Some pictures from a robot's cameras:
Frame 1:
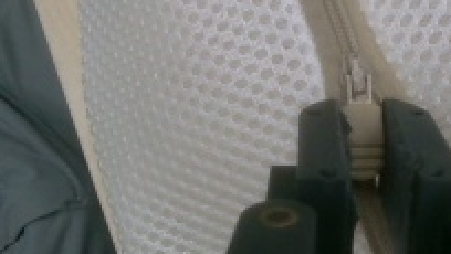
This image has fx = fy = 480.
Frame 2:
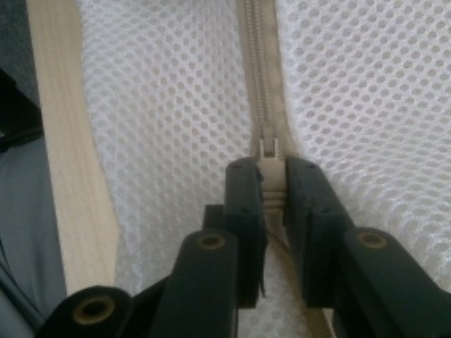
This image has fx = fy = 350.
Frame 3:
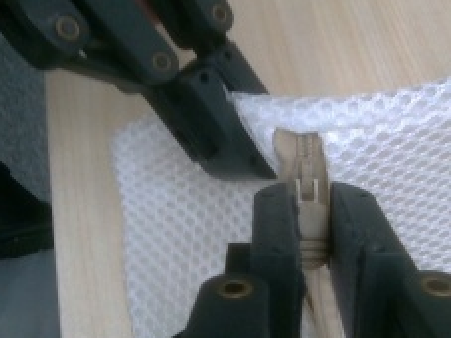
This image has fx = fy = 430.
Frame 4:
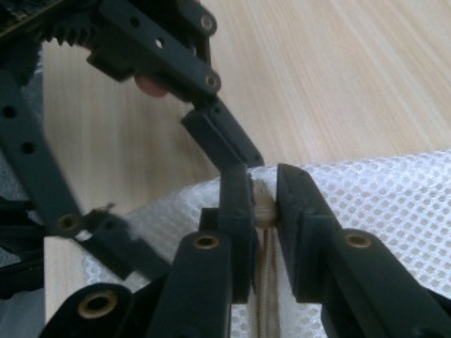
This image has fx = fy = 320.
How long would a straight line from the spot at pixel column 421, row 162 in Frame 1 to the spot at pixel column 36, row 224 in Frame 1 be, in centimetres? Close to 19.6 cm.
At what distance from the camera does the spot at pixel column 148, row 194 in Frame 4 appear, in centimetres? Close to 16.3 cm.
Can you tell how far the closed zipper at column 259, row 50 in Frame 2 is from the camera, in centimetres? I'd estimate 10.6 cm.
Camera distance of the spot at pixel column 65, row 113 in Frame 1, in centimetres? Maybe 25.9 cm.
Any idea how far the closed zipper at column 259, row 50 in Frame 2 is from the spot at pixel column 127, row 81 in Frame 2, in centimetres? Roughly 5.7 cm.
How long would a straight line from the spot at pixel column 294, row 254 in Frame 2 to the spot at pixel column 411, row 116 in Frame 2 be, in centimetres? Looks like 7.7 cm.
